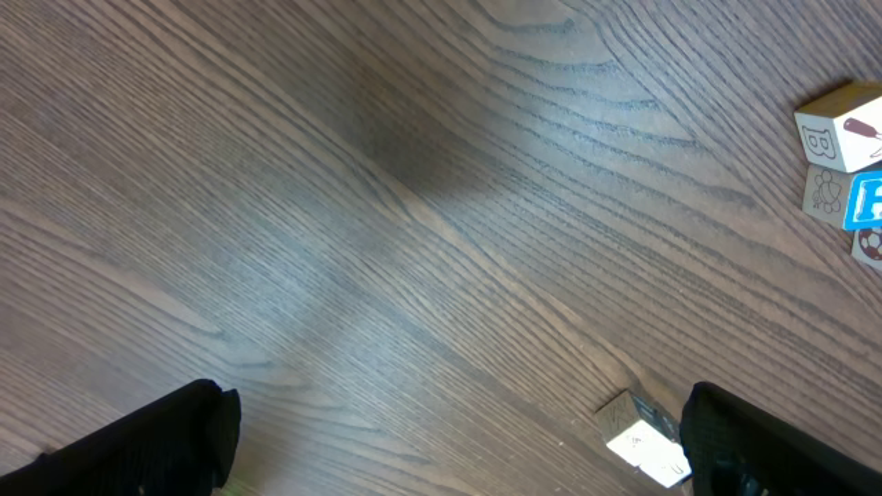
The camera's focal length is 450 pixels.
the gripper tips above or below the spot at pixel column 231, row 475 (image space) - above
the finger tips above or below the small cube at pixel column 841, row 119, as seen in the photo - below
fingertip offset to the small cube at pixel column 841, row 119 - 18.5 centimeters to the right, 3.6 centimeters up, 14.1 centimeters forward
